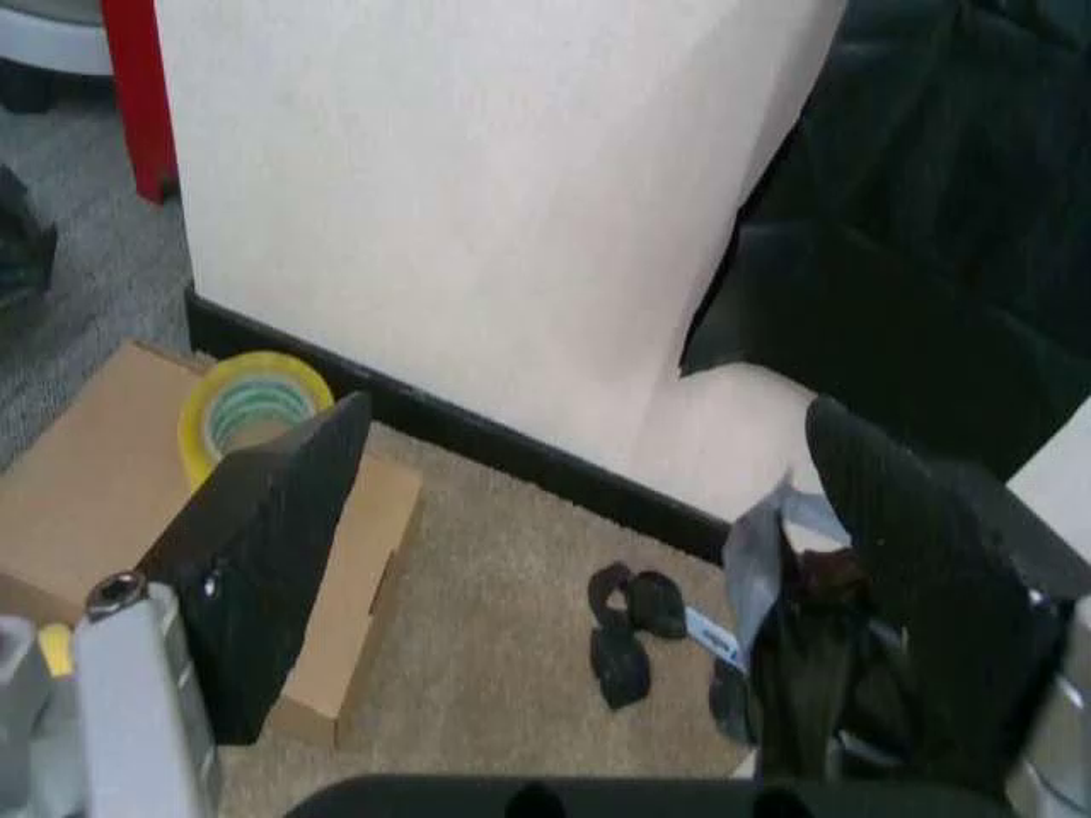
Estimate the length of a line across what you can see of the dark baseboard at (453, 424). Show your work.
Actual span ≈ 4.6 cm
Endpoints: (443, 448), (460, 409)
Apparent span = √((460 − 443)² + (448 − 409)²) = 43 px
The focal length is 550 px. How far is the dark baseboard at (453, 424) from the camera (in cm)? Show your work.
Distance from the camera = focal length × actual span ÷ apparent span = 550 × 4.6 ÷ 43 = 58.8 cm
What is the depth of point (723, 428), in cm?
55.1
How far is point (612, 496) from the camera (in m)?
0.622
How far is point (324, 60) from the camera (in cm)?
40.9
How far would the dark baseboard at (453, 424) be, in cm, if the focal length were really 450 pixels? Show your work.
Distance from the camera = focal length × actual span ÷ apparent span = 450 × 4.6 ÷ 43 = 48.1 cm
